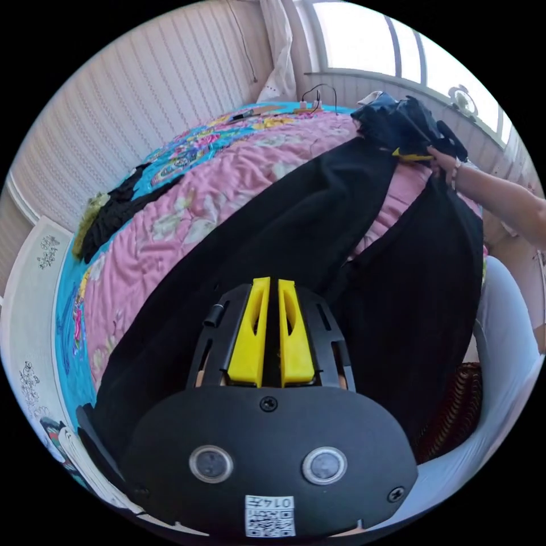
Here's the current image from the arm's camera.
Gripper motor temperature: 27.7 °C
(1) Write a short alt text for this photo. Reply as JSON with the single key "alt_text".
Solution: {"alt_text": "Wrist camera view of a gripper over dark clothing spread on a bed, with a person's arm reaching in from the right."}
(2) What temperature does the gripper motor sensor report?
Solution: The gripper motor temperature is 27.7 °C.
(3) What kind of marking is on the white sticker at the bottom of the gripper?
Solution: A QR code with printed text
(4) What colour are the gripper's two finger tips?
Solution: Yellow
(5) How far back is the pink flowered quilt at (215, 187) relative to the spot at pixel (174, 257), as seen by the camera?
Solution: about 84 millimetres
